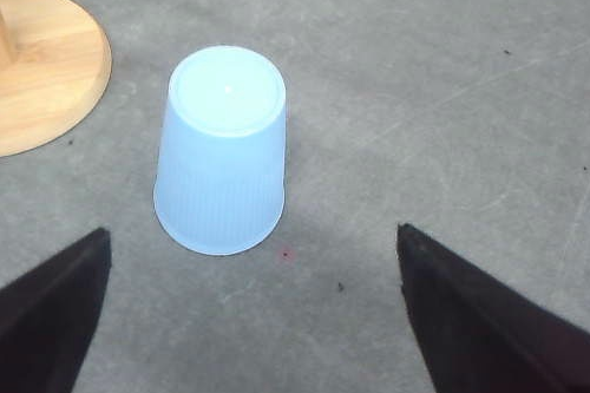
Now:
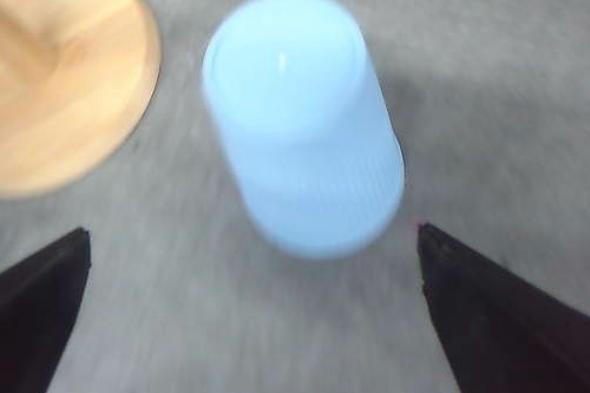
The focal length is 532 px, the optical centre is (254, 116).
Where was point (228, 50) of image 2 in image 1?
[192, 72]
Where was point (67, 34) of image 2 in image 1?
[32, 39]
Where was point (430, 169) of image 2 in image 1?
[302, 210]
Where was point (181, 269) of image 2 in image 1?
hidden
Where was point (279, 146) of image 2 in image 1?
[213, 144]
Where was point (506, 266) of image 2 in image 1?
[341, 289]
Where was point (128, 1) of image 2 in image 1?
[92, 28]
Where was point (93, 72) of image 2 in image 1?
[49, 74]
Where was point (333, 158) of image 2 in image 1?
[246, 165]
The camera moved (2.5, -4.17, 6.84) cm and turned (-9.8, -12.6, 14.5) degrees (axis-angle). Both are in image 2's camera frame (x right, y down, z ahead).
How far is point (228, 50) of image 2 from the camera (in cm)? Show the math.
Same point in image 1: (192, 72)
Lens distortion: small
Without the rotation = (192, 72) rotated by (9.8, 12.6, -14.5) degrees = (287, -18)
Disparity in y = -18 - 50 = -68 px
Pixels from centre = -18 - 116 = -134 px
Depth = (focal length · move down - pixels from centre · move ahead) / disparity = (532 · (-4.17) - (-134) · 6.84) / (-68) = (-2218.44 - (-916.56)) / (-68) = -1301.88 / (-68) = 19.1 cm
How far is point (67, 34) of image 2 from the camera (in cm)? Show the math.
Same point in image 1: (32, 39)
Lens distortion: small
Without the rotation = (32, 39) rotated by (9.8, 12.6, -14.5) degrees = (132, -5)
Disparity in x = 132 - 67 = 65 px
Pixels from centre = 132 - 254 = -122 px
Depth = (focal length · move right - pixels from centre · move ahead) / disparity = (532 · 2.5 - (-122) · 6.84) / 65 = (1330 - (-834.48)) / 65 = 2164.48 / 65 = 33.3 cm
